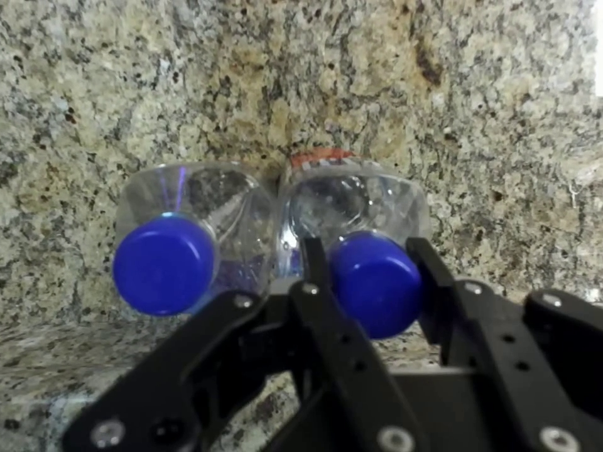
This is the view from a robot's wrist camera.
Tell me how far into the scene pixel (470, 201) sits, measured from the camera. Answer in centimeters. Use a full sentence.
The estimated depth of pixel (470, 201) from the camera is 32.3 centimeters.
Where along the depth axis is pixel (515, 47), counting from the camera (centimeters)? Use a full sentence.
Along the camera's viewing axis, pixel (515, 47) is 30.8 centimeters out.
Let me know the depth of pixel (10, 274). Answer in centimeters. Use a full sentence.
The distance from the camera to pixel (10, 274) is 31.9 centimeters.
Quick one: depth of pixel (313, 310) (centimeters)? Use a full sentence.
The distance from the camera to pixel (313, 310) is 11.8 centimeters.
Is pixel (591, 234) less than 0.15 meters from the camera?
No.
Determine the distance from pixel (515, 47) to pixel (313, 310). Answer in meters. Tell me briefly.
Straight-line distance, pixel (515, 47) to pixel (313, 310): 0.272 meters.
